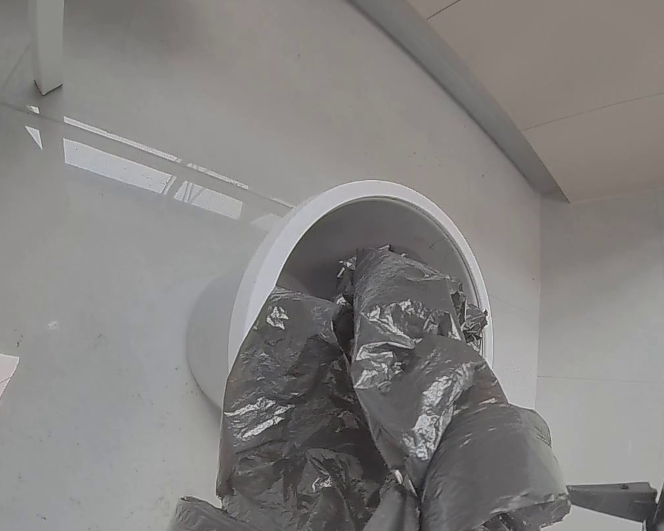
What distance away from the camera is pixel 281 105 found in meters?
0.478

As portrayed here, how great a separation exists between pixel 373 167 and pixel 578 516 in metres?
1.013

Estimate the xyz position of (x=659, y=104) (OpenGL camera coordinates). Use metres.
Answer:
(0.654, 0.379, -0.472)

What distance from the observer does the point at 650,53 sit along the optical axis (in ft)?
1.290

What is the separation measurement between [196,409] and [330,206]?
29.1 cm

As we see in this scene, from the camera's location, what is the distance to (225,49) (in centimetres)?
43.3

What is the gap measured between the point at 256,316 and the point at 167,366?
0.248 m

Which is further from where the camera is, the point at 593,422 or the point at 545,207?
the point at 545,207

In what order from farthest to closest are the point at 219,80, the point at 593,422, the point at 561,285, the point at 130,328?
1. the point at 561,285
2. the point at 593,422
3. the point at 219,80
4. the point at 130,328

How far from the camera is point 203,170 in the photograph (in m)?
0.404

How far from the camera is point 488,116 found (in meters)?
0.794

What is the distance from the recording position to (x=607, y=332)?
73.8 centimetres

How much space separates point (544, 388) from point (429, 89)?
35.22 inches

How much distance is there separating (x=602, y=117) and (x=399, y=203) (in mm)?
705

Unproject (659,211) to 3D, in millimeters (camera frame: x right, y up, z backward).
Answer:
(919, 196, -690)

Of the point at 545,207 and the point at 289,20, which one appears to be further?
the point at 545,207

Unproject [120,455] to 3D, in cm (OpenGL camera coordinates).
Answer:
(-22.6, -18.1, -29.6)

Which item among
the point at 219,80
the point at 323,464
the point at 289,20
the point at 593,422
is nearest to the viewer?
the point at 323,464

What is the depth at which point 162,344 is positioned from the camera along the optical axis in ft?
1.143

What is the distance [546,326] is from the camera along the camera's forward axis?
2.939ft

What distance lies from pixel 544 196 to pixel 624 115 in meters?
0.496

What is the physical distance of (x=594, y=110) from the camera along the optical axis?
1.896 feet

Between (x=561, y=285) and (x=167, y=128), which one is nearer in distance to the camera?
(x=167, y=128)
